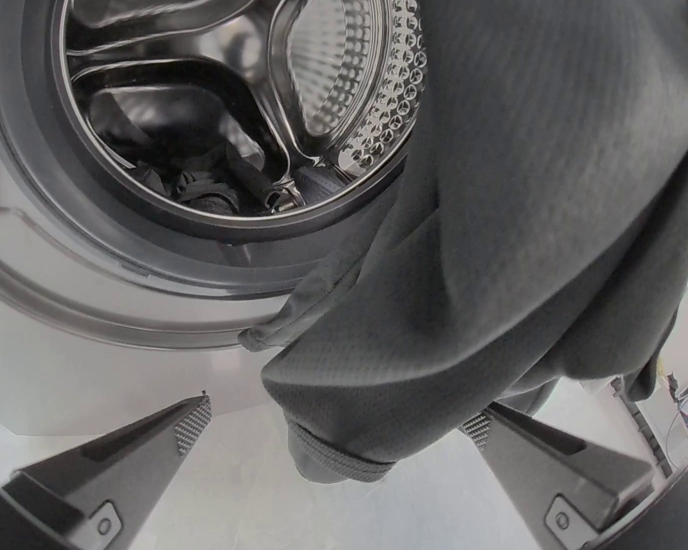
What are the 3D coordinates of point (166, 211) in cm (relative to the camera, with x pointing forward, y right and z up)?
(16.8, -13.4, 4.8)

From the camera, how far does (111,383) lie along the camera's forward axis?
0.588 feet

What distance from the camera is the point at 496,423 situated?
0.072 metres

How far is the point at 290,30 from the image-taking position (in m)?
0.269

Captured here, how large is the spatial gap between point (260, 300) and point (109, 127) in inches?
13.99

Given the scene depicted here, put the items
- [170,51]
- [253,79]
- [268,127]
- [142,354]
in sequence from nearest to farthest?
[142,354] → [170,51] → [253,79] → [268,127]

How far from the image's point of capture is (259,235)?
0.753 feet

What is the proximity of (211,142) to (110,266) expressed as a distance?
322 mm

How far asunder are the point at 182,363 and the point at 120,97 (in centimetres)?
35.9

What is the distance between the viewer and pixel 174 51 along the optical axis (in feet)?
0.716

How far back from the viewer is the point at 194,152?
0.345m

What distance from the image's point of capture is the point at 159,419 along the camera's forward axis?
0.216 feet

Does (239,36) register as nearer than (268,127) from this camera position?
Yes

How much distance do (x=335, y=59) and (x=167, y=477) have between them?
1.716ft

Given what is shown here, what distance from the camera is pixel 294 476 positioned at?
34.9cm

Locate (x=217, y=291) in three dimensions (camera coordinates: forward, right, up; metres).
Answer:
(0.177, -0.092, -0.012)

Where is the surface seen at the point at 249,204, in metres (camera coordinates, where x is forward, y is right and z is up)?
(0.242, -0.093, 0.070)

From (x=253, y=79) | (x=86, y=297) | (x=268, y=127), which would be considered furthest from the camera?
(x=268, y=127)

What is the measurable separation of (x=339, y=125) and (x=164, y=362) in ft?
1.527

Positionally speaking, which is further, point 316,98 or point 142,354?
point 316,98

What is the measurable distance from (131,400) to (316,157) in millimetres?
486

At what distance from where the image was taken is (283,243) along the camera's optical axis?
23.3 centimetres

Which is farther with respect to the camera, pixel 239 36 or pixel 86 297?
pixel 239 36
